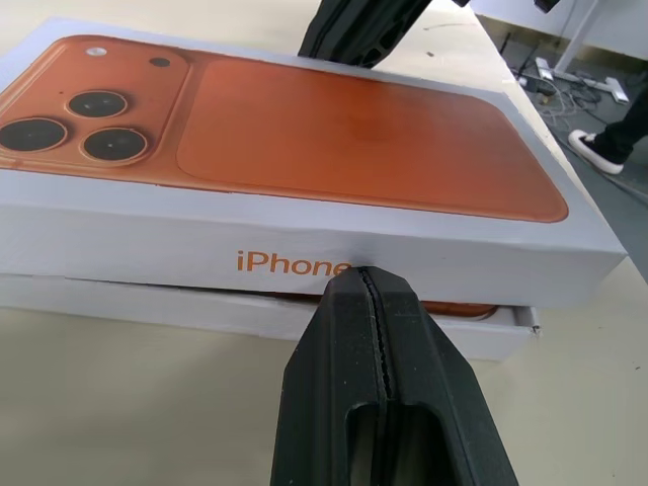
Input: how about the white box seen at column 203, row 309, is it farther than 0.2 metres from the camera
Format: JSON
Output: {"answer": false}
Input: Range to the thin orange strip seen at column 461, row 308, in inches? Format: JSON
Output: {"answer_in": 4.6}
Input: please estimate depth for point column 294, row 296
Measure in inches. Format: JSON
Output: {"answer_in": 4.3}
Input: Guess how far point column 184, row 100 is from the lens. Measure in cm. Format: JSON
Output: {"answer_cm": 11.8}
